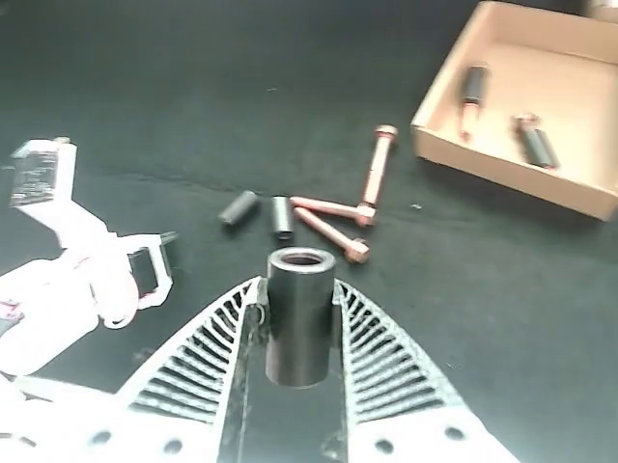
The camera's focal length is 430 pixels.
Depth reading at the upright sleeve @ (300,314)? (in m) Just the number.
0.126
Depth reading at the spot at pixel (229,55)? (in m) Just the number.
0.505
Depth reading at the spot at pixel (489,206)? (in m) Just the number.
0.352
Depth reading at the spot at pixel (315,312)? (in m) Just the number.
0.126
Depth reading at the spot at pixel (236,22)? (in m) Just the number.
0.529
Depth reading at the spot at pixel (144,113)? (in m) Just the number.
0.492
